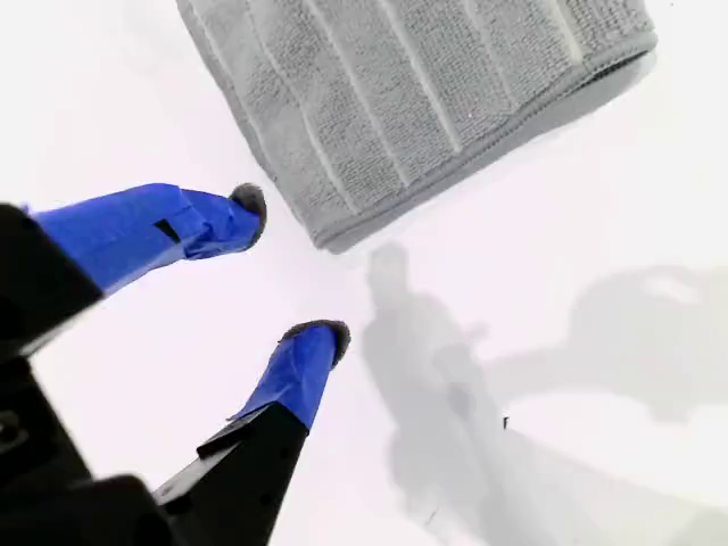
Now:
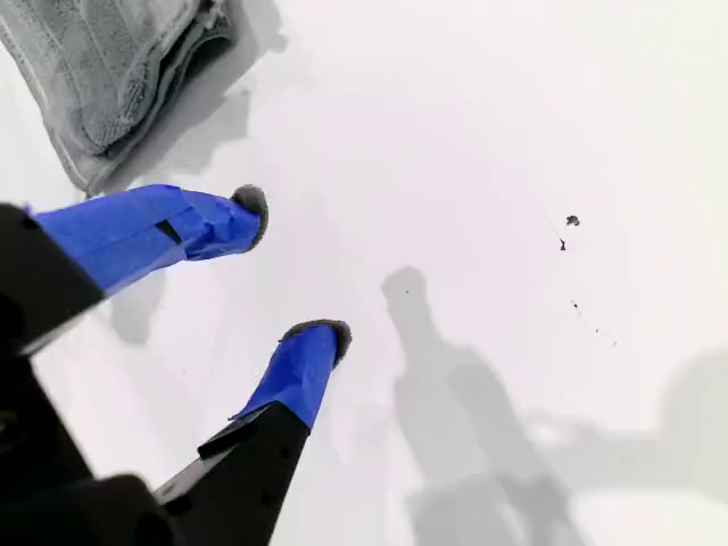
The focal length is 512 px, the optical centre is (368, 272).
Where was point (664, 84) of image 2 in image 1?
out of view
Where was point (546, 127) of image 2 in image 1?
out of view
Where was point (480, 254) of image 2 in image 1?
out of view
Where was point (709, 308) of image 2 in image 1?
out of view
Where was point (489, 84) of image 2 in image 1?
out of view
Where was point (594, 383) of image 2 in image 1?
out of view
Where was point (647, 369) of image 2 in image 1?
out of view
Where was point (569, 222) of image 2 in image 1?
out of view
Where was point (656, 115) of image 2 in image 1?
out of view
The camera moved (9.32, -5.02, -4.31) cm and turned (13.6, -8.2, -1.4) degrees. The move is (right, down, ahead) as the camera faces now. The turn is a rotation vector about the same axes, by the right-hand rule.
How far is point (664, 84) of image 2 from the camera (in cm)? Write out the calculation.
Match in image 1: out of view, so can't triangulate
Depth ≈ 16.0 cm
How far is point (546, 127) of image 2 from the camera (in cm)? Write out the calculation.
Match in image 1: out of view, so can't triangulate
Depth ≈ 18.0 cm
